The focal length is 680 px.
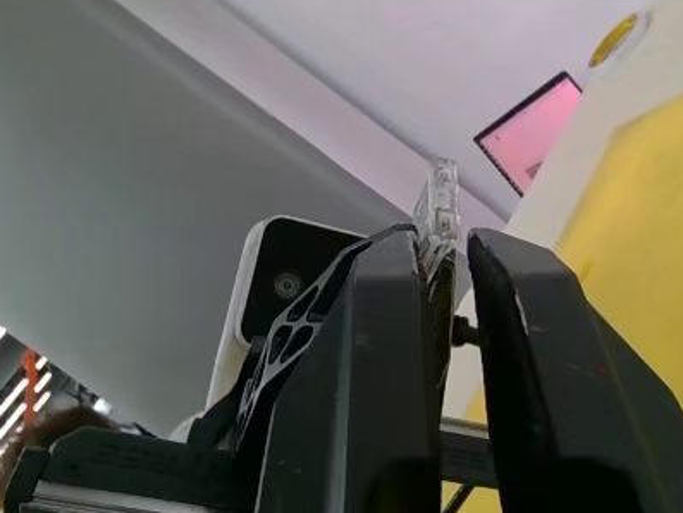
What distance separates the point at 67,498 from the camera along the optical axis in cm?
11.6

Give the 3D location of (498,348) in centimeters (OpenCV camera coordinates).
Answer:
(1.7, 1.0, 7.5)

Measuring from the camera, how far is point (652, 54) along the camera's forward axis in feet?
1.992

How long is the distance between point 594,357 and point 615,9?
90.4 cm

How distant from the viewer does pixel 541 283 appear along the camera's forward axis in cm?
7.6

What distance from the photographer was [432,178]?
10.9cm

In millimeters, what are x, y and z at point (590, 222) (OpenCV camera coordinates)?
(201, -27, 531)

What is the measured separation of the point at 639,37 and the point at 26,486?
2.376 ft

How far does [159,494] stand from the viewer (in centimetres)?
12.2

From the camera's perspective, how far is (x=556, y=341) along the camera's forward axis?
2.64 inches

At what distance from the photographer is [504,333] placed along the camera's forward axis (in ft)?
0.237

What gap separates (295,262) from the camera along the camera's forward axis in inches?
7.70

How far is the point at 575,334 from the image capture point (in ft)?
0.227

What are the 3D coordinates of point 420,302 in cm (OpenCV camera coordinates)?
(0.9, 0.5, 7.4)
